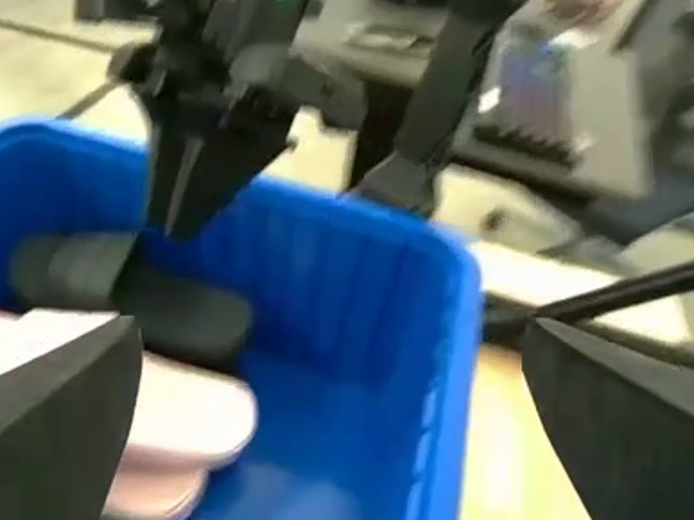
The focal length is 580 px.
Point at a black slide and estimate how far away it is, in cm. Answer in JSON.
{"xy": [85, 273], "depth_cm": 49.6}
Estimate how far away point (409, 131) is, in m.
0.555
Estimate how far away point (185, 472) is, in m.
0.448
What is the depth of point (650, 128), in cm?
168.0
